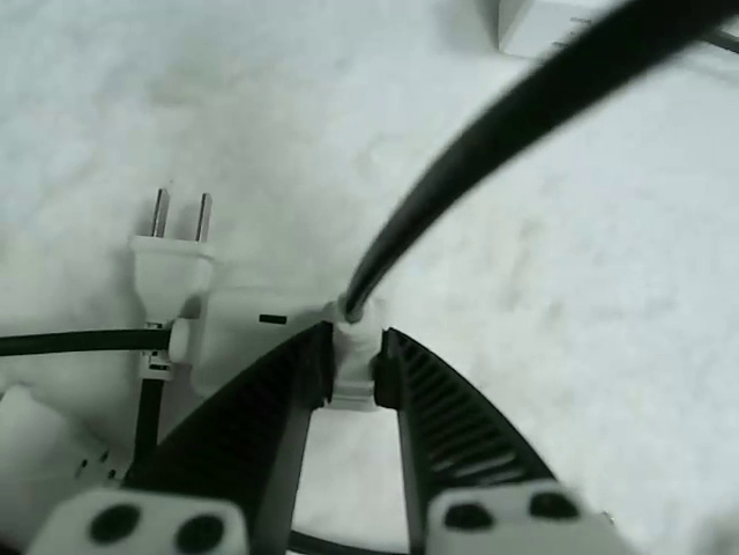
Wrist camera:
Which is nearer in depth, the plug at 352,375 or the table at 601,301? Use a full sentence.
From the camera's viewpoint, the closer of the plug at 352,375 and the table at 601,301 is the plug.
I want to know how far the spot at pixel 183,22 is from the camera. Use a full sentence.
From the viewpoint of this photo, the spot at pixel 183,22 is 18.3 cm away.
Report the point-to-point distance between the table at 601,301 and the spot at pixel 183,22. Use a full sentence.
distance from the table at 601,301 to the spot at pixel 183,22 is roughly 16.8 cm
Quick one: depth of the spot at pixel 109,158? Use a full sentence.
Relative to the camera, the spot at pixel 109,158 sits at a depth of 16.7 cm.
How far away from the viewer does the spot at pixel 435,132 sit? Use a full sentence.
From the look of it, the spot at pixel 435,132 is 17.5 cm from the camera.
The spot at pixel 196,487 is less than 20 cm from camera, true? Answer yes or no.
yes
